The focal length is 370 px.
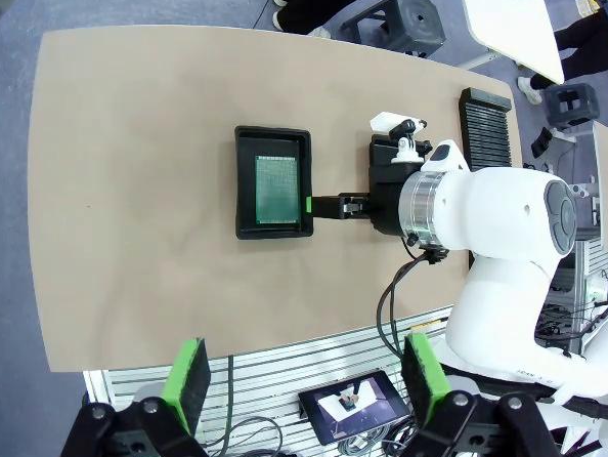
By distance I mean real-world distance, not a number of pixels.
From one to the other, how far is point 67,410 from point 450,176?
1663mm

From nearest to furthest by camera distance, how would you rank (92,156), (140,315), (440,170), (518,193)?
1. (518,193)
2. (440,170)
3. (92,156)
4. (140,315)

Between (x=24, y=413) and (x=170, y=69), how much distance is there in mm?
1563

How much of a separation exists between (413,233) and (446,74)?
2.084 ft

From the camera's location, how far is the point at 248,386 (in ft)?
2.577

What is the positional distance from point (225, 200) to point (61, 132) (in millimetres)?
310

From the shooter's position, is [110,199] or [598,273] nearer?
[110,199]

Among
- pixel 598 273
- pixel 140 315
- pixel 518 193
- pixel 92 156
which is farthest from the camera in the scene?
pixel 598 273

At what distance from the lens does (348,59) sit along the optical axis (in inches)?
28.09

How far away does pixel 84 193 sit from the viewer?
524mm

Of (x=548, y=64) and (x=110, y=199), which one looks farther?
(x=548, y=64)

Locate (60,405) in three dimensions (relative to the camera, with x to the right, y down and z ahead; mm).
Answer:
(-1035, 749, 1199)

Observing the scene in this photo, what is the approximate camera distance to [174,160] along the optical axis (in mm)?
583

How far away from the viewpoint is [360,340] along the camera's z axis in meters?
0.893

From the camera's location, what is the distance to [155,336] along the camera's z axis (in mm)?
573

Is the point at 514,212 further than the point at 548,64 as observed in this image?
No

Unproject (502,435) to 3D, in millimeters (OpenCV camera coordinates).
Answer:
(56, 58, 82)

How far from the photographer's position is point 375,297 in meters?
0.745

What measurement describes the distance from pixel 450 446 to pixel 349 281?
64.6 cm

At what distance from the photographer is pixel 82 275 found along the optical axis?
524mm

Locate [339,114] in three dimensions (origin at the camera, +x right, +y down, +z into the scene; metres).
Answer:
(0.070, -0.226, 0.706)

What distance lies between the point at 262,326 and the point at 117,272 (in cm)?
27.2

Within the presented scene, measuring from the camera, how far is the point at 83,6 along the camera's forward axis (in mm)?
1187
